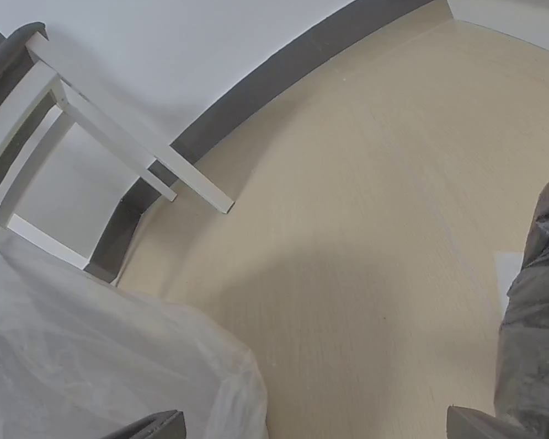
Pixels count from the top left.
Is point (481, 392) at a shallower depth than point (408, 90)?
Yes.
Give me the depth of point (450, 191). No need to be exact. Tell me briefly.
In camera coordinates, point (450, 191) has a depth of 239 mm.
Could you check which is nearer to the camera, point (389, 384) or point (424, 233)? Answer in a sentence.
Point (389, 384) and point (424, 233) differ in depth, and the closer of them is point (389, 384).
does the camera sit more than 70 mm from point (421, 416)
Yes.
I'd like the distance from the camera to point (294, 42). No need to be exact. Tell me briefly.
From the lens, point (294, 42) is about 690 mm away.
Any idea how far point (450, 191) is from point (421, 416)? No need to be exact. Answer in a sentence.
A straight line from point (450, 191) to point (421, 416) would be 197 mm long.
